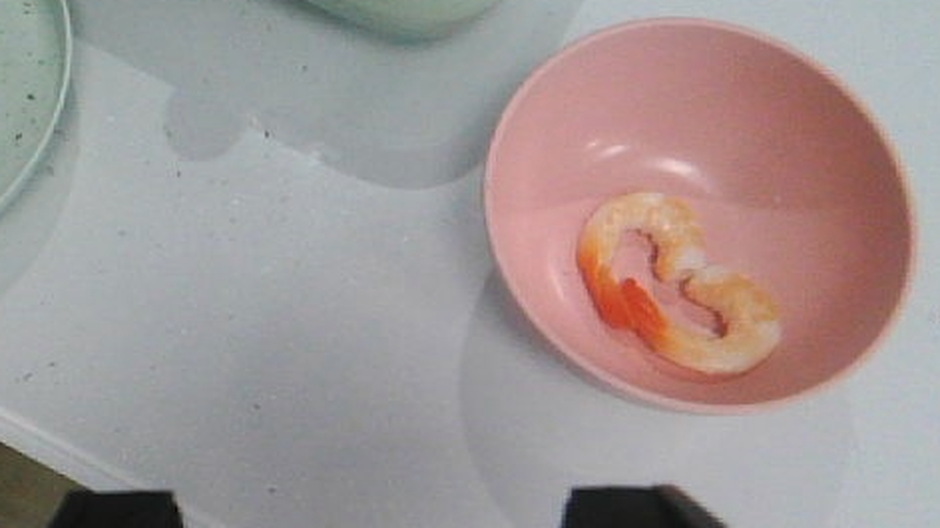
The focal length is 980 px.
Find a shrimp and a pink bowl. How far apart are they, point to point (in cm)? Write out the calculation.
Shrimp: pixel (660, 216), depth ≈ 35.5 cm
Pink bowl: pixel (707, 112), depth ≈ 34.7 cm
Offset across the image ≈ 3.9 cm
Depth offset = 35.5 − 34.7 = 0.8 cm
Straight-line distance = √(offset across the image² + depth offset²) = √(3.9² + 0.8²) = 4.0 cm
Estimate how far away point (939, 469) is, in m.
0.340
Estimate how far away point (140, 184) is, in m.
0.368
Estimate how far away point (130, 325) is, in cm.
35.0
